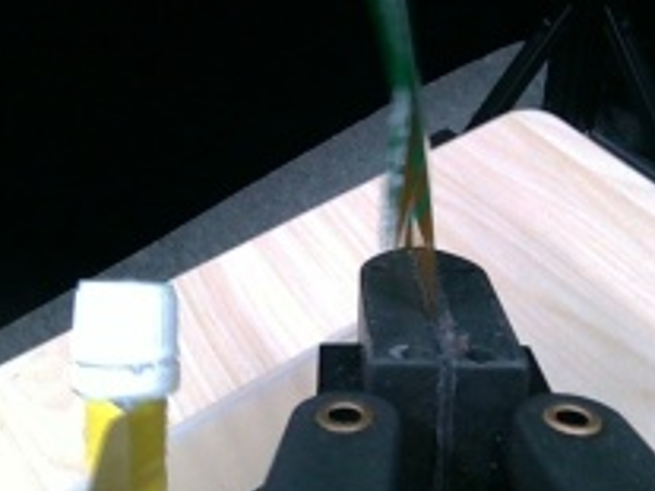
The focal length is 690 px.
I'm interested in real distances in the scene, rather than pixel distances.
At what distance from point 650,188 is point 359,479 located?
0.40 meters

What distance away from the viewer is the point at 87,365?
0.13m

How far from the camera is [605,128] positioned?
4.761 feet

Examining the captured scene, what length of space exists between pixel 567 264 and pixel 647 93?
40.94 inches

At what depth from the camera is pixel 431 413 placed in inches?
3.14

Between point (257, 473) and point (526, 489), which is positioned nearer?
point (526, 489)

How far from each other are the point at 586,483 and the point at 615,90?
1.46 m

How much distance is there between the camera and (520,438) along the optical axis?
0.230 feet

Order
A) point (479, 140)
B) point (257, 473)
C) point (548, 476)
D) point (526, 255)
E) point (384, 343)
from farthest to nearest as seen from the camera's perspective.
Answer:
point (479, 140) → point (526, 255) → point (257, 473) → point (384, 343) → point (548, 476)

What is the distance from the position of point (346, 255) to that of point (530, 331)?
11.3 cm

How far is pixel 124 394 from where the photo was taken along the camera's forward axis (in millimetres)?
127

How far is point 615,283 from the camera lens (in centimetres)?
36.4

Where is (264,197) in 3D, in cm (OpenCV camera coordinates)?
(-10.5, -7.9, 115.9)

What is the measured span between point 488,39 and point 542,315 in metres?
1.02

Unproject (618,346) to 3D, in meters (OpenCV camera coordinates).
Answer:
(0.146, 0.051, 0.338)

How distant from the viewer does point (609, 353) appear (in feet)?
1.10

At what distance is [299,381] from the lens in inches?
9.76

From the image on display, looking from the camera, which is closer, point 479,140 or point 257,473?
point 257,473

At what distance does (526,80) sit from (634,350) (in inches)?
41.97

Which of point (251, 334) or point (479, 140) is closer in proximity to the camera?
point (251, 334)

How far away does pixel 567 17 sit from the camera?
1.26 metres

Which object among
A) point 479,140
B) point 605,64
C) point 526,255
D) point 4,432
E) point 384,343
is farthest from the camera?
point 605,64

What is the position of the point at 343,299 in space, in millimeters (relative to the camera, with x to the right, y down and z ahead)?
(9, 30, 379)
